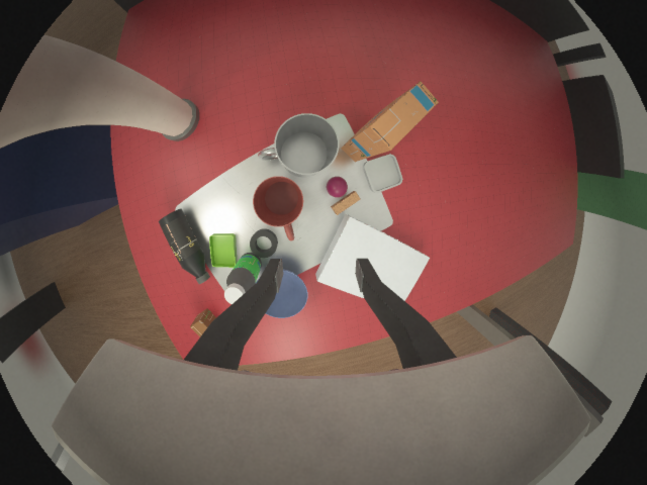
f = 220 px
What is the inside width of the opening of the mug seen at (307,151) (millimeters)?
around 88 millimetres
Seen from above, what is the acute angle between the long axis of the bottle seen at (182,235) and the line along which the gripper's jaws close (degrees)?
around 67 deg
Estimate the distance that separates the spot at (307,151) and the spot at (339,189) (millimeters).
around 98 millimetres
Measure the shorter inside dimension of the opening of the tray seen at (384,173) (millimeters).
around 58 millimetres
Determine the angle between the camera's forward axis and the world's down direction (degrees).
around 17 deg
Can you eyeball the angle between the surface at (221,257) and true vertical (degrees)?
around 90 deg
